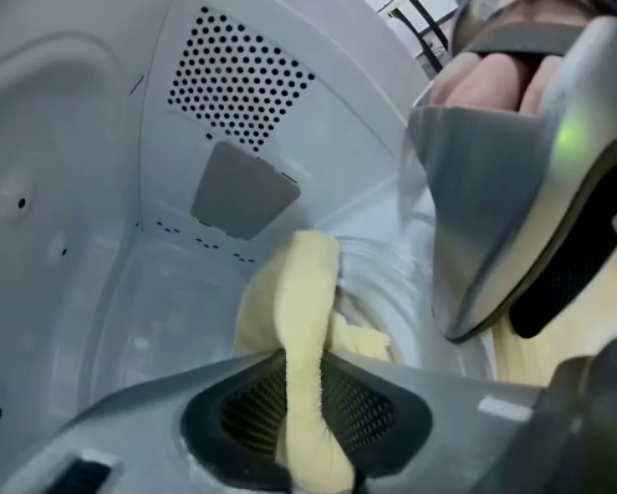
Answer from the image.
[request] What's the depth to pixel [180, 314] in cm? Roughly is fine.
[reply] 20 cm
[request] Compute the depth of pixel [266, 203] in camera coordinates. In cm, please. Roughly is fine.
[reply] 15 cm
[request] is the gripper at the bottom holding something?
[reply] yes, it's got something soft pinched between its jaws.
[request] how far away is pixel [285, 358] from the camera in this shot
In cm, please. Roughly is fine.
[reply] 10 cm
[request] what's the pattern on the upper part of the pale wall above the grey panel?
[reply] it has a patch of small round dark holes in rows.
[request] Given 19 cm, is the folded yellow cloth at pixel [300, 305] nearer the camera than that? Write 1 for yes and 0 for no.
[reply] 1
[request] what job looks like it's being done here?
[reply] moving laundry in or out of a machine
